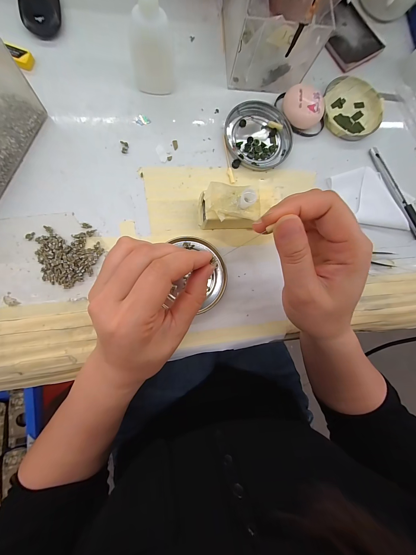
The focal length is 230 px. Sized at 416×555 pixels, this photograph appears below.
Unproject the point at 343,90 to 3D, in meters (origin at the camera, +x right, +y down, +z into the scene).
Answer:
(0.171, -0.237, 0.290)

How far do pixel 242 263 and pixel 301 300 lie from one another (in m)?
0.10

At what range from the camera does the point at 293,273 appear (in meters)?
0.15

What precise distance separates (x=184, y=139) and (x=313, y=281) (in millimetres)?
212

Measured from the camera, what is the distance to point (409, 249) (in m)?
0.28

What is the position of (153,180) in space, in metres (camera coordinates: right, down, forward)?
(-0.059, -0.105, 0.247)

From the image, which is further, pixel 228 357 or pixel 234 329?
pixel 228 357

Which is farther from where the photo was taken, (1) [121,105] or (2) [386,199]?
(2) [386,199]

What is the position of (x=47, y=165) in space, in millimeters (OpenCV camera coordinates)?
(-164, -114, 233)

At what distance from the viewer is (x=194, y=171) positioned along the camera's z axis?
25.5cm

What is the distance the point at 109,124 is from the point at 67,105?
4.6cm

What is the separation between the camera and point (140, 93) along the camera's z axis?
252mm

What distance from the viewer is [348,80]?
286mm

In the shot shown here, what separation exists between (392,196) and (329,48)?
0.662 ft

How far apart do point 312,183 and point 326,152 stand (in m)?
0.05

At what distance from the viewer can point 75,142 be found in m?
0.24

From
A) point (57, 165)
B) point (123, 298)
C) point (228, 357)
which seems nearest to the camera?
point (123, 298)

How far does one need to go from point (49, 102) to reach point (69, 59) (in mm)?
56

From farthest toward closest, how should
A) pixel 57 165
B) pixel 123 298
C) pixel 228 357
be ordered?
pixel 228 357
pixel 57 165
pixel 123 298

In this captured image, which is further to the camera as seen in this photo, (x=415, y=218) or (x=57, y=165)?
(x=415, y=218)

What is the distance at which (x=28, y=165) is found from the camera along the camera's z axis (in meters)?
0.23

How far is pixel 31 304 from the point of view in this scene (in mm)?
219

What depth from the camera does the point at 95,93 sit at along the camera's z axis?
0.25 m
